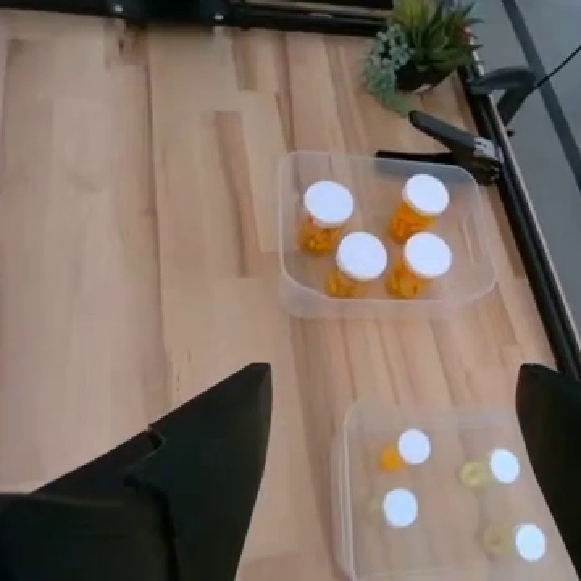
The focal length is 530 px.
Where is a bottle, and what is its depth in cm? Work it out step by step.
Location: (328, 200)
Endpoints: (302, 214), (347, 221)
Apparent size = √((347 − 302)² + (221 − 214)²) = 46 px
Physical size ≈ 4.0 cm
Depth = focal length × physical size / apparent size = 530 × 4.0 / 46 = 46.1 cm
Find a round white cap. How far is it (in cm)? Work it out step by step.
Location: (425, 192)
Endpoints: (406, 181), (445, 207)
Apparent size = √((445 − 406)² + (207 − 181)²) = 47 px
Physical size ≈ 4.5 cm
Depth = focal length × physical size / apparent size = 530 × 4.5 / 47 = 50.7 cm
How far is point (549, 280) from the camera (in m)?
0.575
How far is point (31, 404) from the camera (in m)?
0.411
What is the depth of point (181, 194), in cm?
52.0
